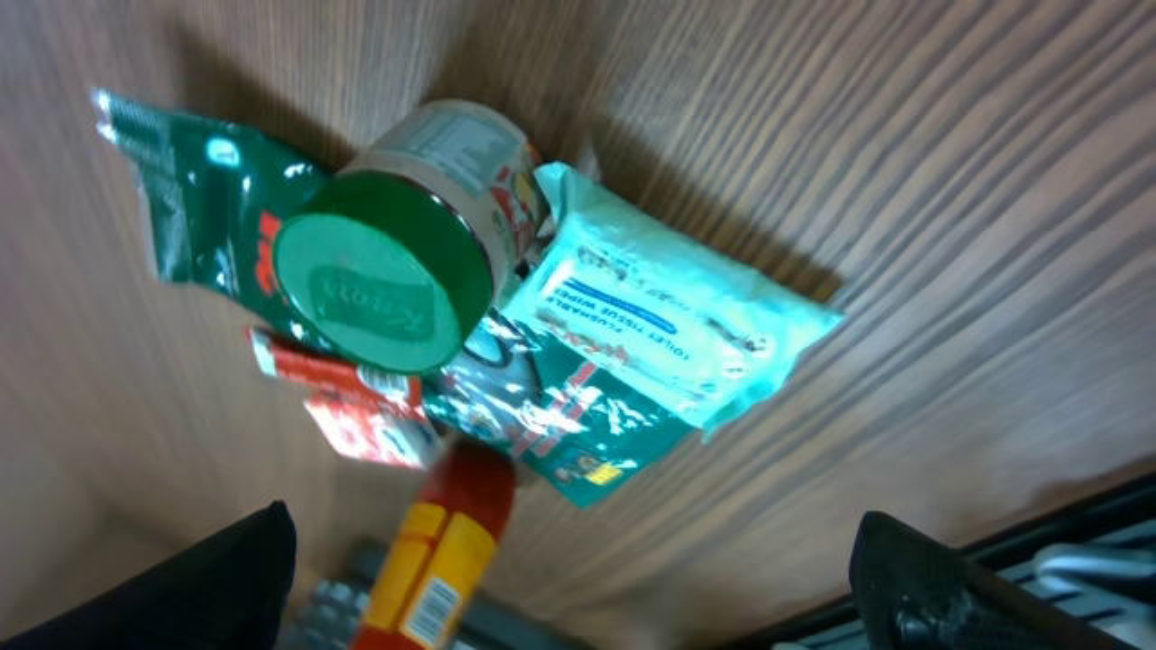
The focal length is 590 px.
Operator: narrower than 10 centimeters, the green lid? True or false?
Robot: true
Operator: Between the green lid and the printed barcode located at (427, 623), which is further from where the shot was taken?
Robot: the printed barcode
